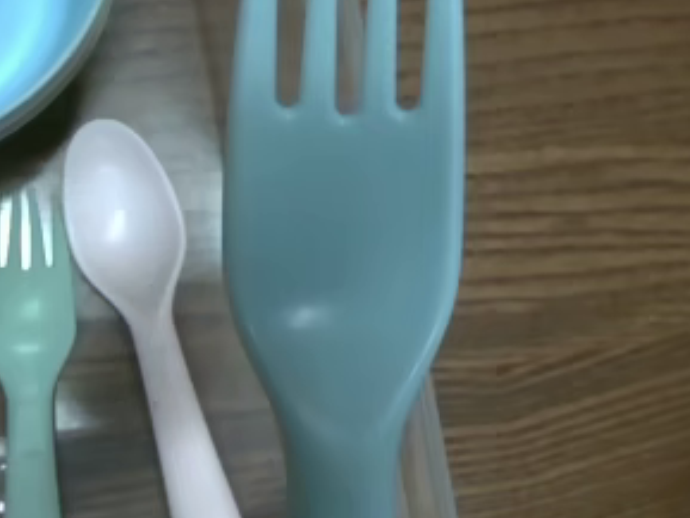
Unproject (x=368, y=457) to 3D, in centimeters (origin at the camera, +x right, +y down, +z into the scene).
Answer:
(0.3, 2.1, 8.2)

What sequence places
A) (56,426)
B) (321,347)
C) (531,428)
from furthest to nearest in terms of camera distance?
(531,428) → (56,426) → (321,347)

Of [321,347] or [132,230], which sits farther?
[132,230]

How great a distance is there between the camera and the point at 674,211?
28.8cm

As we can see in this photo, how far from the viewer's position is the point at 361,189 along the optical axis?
8.4cm

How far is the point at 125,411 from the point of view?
0.750 feet

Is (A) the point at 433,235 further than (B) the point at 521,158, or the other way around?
(B) the point at 521,158

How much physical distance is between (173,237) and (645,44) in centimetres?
18.6

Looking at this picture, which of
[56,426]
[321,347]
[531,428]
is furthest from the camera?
[531,428]

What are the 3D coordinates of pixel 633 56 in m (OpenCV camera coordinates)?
(0.106, -0.074, 0.288)

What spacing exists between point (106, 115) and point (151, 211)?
0.031 metres

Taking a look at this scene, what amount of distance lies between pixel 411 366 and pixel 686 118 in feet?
0.820

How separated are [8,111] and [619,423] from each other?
0.222 meters

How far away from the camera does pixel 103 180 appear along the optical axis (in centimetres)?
23.1

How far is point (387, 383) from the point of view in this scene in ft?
0.271

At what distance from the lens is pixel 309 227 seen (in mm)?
84

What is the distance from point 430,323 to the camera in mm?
84

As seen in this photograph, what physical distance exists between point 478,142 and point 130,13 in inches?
4.71

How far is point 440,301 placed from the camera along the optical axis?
0.084m

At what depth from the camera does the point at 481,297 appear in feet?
0.865

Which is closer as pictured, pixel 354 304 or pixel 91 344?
pixel 354 304

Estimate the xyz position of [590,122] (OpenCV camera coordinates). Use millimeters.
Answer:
(88, -49, 280)

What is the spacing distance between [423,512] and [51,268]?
0.140 meters
